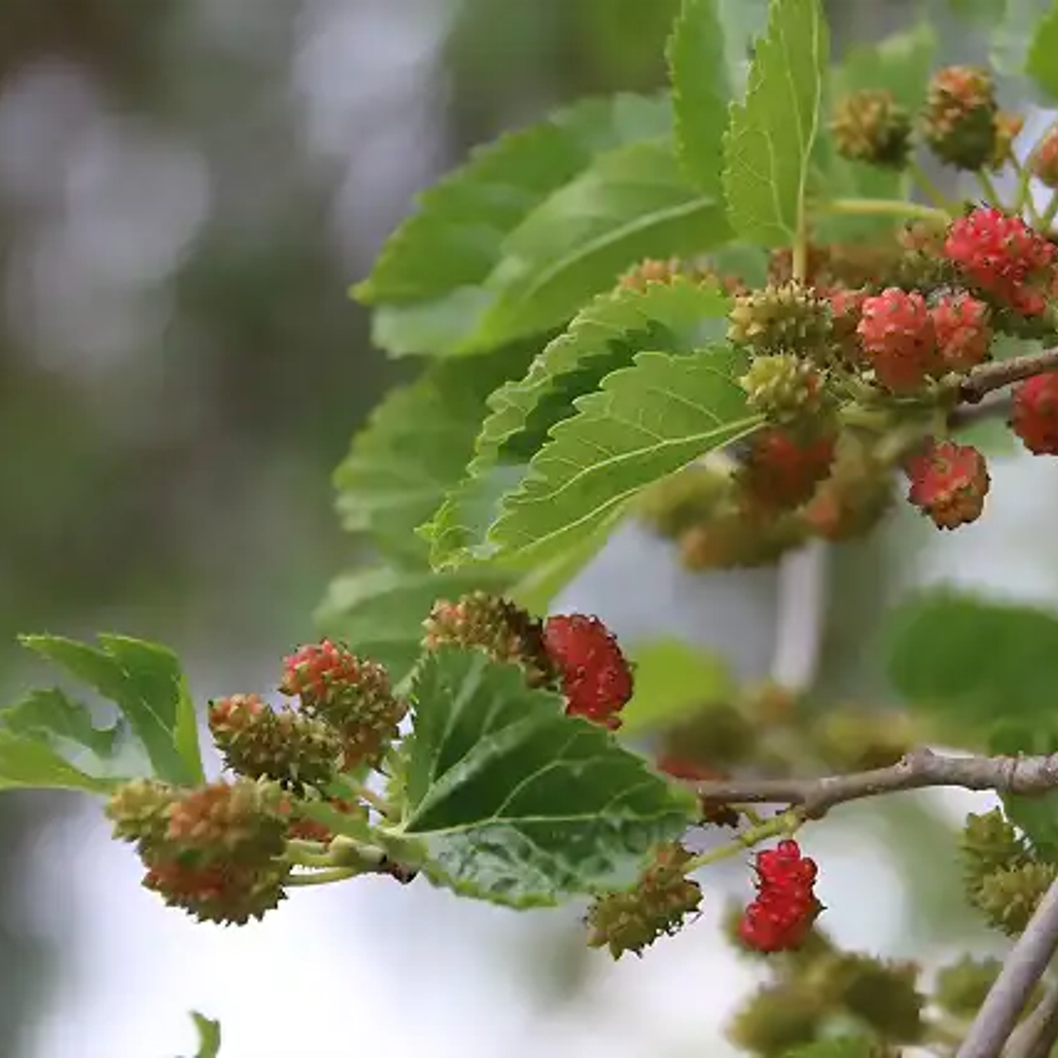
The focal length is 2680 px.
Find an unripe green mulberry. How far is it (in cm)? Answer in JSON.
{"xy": [219, 888], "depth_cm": 35.7}
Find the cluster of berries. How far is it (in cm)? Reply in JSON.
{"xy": [325, 747], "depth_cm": 37.0}
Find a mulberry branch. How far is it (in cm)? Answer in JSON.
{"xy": [918, 779], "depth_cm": 39.1}
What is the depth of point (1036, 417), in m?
0.440
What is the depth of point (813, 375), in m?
0.372
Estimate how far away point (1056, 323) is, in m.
0.394
